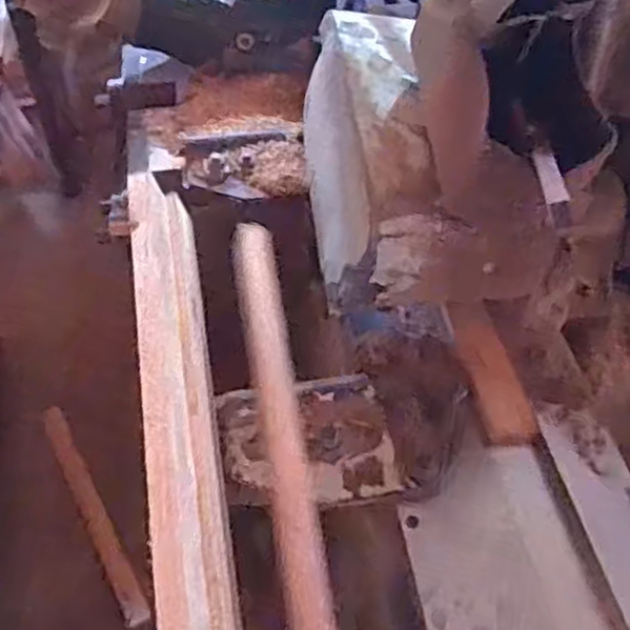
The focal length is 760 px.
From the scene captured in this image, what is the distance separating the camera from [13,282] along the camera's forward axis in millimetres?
2102

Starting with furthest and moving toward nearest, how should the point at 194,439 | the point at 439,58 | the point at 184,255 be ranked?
1. the point at 439,58
2. the point at 184,255
3. the point at 194,439

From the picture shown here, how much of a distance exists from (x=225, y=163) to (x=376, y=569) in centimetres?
49.2

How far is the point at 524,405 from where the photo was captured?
730mm

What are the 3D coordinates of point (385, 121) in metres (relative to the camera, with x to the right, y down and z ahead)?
(0.066, -0.184, 0.701)

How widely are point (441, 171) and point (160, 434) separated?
34.2 centimetres

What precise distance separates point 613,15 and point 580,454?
1.254 ft

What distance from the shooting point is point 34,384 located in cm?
170.2

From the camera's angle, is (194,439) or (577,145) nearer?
(194,439)

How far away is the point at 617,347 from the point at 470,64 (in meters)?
0.574

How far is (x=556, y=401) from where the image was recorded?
2.372 ft

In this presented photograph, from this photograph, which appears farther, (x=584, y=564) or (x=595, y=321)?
(x=595, y=321)

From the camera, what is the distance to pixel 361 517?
0.805 meters

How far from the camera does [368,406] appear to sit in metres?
0.709

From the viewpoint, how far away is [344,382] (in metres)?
0.695

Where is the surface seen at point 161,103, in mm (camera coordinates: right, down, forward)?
(-225, -311, 1072)

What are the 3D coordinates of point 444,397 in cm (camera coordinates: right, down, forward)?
(12.1, 7.3, 73.3)

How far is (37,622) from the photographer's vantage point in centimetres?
142.7

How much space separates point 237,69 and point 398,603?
28.08 inches

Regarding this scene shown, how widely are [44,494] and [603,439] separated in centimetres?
115.8

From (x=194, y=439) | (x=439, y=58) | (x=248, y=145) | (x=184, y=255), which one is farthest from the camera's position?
(x=248, y=145)

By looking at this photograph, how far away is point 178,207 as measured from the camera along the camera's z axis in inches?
22.84
